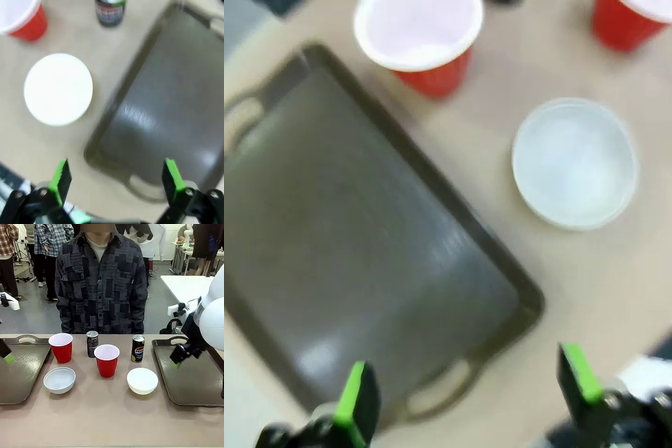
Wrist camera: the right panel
Input: For this image, determine the depth of pixel (274, 170).
(A) 0.618 metres (B) 1.199 metres (C) 0.318 metres
Output: (C) 0.318 metres
Input: For this image, determine the depth of the bowl at (574, 163).
(A) 0.464 metres (B) 0.164 metres (C) 0.328 metres (D) 0.232 metres
Output: (C) 0.328 metres
Input: For this image, determine the depth of pixel (226, 417).
(A) 0.636 metres (B) 0.327 metres
Output: (B) 0.327 metres
Input: For this image, determine the depth of pixel (452, 395).
(A) 0.329 metres (B) 0.113 metres (C) 0.193 metres (D) 0.066 metres
Output: (A) 0.329 metres
